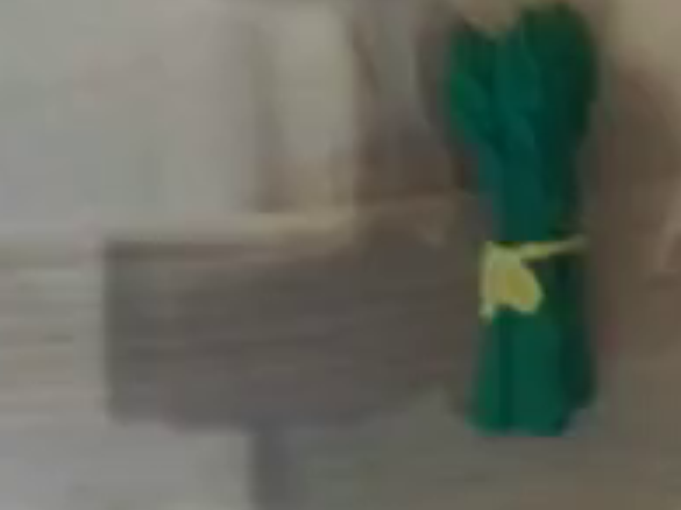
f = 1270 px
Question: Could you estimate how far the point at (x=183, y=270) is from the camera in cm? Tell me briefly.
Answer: Close to 31.3 centimeters.

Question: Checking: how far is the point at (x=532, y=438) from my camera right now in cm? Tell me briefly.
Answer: 32.6 centimeters from the camera.

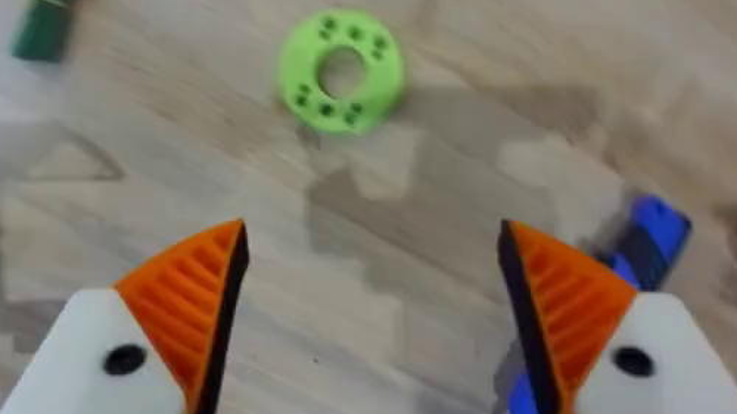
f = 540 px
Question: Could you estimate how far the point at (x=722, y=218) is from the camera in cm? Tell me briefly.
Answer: Close to 42.2 centimeters.

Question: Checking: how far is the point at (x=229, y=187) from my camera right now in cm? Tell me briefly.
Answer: 41.9 centimeters from the camera.

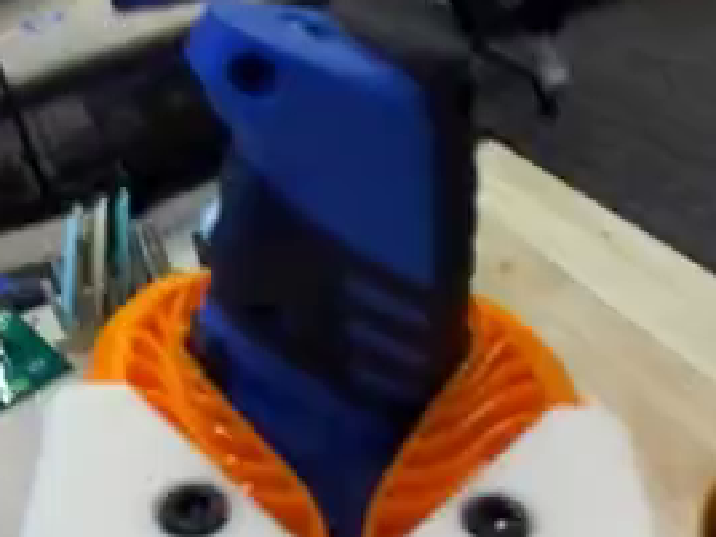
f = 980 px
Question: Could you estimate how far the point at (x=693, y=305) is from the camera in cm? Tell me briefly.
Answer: Close to 77.3 centimeters.

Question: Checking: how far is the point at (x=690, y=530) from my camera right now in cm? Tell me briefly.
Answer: 58.4 centimeters from the camera.

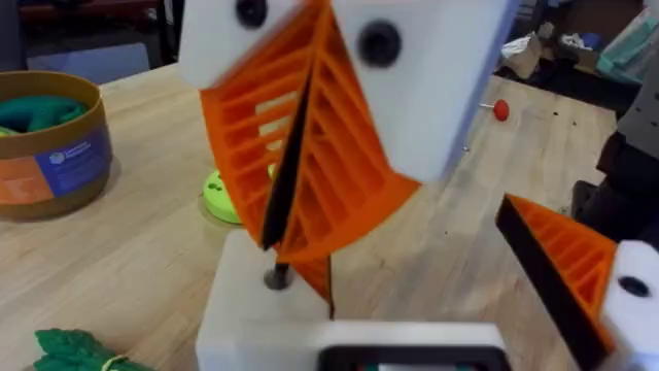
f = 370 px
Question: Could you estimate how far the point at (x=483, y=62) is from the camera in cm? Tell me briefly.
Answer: Close to 9.3 centimeters.

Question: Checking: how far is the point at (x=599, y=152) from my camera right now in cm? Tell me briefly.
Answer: 63.9 centimeters from the camera.

